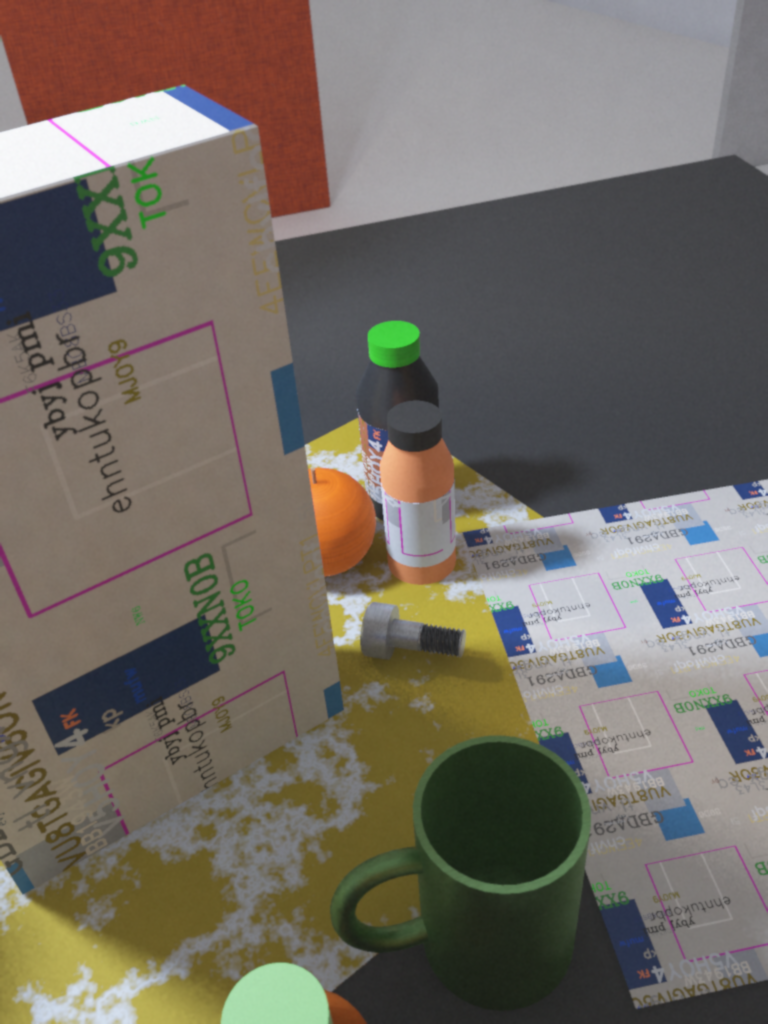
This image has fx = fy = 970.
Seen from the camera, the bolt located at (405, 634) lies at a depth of 52.8 centimeters.
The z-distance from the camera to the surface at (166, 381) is 34.7 centimeters.
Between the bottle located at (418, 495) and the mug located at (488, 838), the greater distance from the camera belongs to the bottle.
